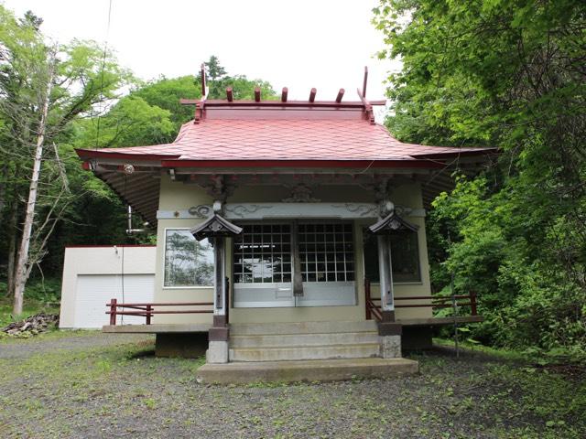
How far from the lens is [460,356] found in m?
7.64

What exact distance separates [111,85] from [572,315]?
18.4 metres

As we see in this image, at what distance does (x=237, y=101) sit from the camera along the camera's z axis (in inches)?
403

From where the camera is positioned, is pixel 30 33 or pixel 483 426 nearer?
pixel 483 426

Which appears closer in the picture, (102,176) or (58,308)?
(102,176)

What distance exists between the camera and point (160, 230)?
314 inches

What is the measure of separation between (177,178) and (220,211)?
0.94 m

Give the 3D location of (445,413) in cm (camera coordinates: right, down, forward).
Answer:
(158, 201, 439)

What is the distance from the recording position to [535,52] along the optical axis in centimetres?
464

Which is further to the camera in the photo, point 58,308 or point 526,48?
point 58,308

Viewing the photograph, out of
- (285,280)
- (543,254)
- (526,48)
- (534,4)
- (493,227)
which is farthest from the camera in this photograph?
(285,280)

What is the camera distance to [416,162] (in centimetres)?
698

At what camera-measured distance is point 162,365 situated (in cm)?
707

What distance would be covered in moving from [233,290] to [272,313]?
848mm

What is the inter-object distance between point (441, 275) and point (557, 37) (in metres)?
10.2

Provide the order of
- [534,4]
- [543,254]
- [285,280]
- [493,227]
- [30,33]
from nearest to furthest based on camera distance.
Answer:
[534,4]
[543,254]
[493,227]
[285,280]
[30,33]

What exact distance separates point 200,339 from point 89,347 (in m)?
4.11

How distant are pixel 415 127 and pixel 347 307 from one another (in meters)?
8.08

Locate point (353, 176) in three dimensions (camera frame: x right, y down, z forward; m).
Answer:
(1.05, -0.73, 7.30)

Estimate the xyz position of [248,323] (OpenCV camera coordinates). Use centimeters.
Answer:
(-81, 191, 780)

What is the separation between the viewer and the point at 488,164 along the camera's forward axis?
7.32 metres

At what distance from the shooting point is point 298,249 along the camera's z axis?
822 cm

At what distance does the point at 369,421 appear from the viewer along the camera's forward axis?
13.9ft
